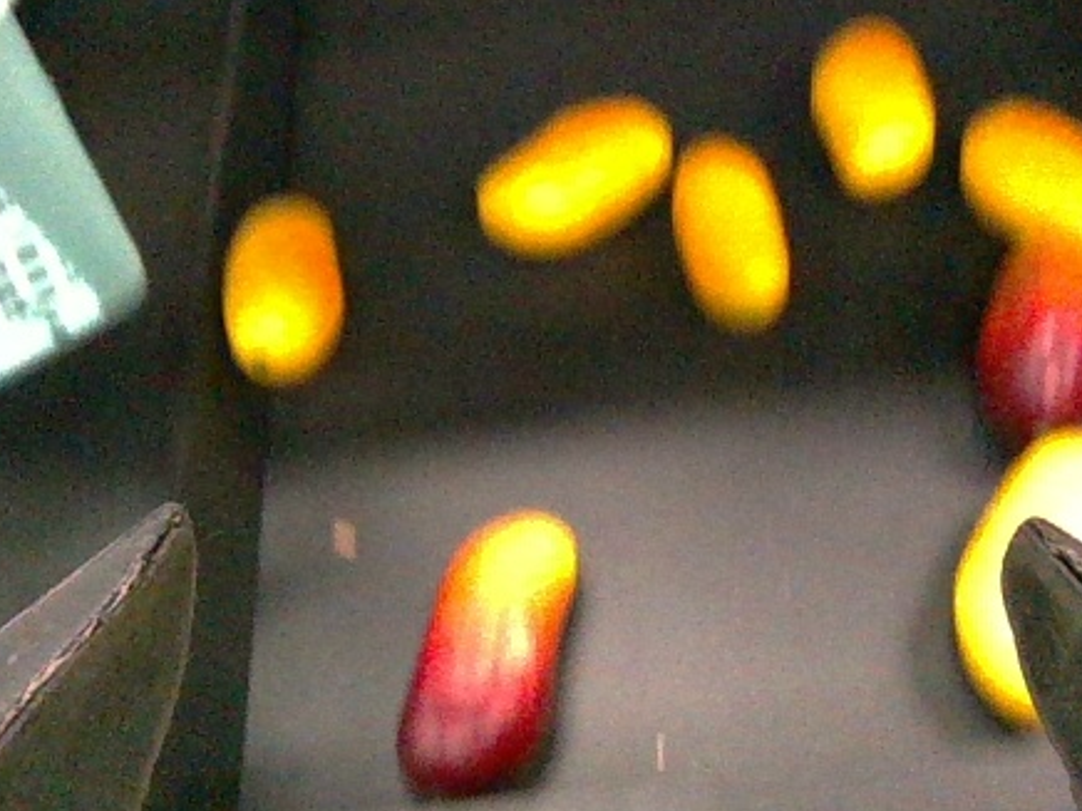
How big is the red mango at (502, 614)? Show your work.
True size ≈ 12.8 cm
Endpoints: (457, 795), (528, 511)
Size in pixels = sqrt((528 - 457)^2 + (795 - 511)^2) = 293 px
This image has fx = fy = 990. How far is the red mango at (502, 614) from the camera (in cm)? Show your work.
Distance = focal length * true size / size in pixels = 990 * 12.8 / 293 = 43.2 cm
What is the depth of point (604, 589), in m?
0.460
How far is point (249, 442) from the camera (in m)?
0.522
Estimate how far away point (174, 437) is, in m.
0.490
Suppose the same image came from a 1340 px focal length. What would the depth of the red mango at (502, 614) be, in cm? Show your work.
Distance = focal length * true size / size in pixels = 1340 * 12.8 / 293 = 58.5 cm
